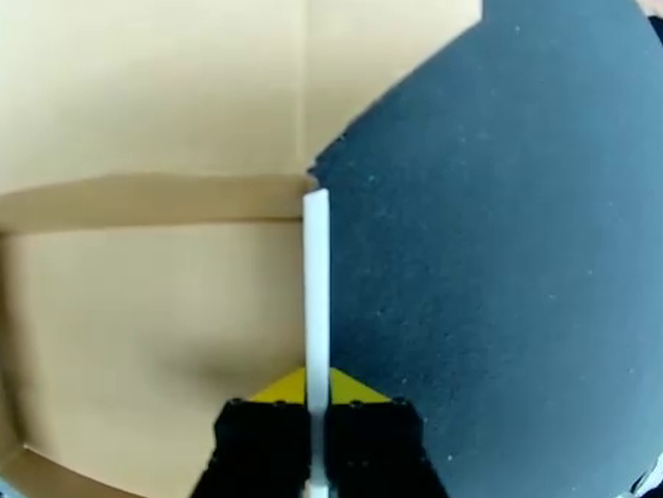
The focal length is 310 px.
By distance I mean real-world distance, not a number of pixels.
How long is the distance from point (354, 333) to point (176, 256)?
71 mm

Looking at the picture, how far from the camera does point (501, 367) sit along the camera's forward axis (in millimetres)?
113

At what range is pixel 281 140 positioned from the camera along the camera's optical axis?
108mm

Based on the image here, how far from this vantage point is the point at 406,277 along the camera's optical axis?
111mm

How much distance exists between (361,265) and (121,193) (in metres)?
0.099

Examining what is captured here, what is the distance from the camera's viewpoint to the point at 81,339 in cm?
9.9

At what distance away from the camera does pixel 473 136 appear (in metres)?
0.115

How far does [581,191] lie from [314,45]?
0.480 ft

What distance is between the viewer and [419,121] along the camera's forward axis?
0.114m

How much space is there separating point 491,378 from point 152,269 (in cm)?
14.4

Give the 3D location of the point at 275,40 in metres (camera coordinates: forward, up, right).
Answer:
(0.109, 0.088, -0.023)

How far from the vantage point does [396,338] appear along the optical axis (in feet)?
0.362

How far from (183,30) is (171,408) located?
16.7cm

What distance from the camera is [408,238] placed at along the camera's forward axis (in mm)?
112

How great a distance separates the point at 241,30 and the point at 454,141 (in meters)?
0.104

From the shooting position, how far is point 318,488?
80mm

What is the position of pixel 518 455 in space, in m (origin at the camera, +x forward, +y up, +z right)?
(0.113, -0.106, 0.099)

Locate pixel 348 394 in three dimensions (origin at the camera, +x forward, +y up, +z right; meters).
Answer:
(0.078, -0.039, 0.005)
